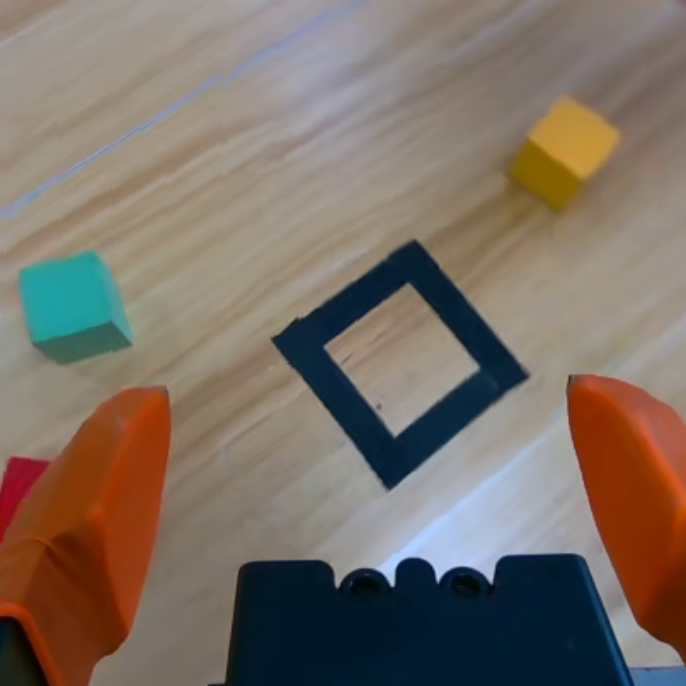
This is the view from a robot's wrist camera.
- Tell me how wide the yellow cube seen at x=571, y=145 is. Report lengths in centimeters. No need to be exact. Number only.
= 4
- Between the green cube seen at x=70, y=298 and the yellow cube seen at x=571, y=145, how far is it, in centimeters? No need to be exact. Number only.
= 27
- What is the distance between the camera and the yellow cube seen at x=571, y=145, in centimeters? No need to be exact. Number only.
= 36
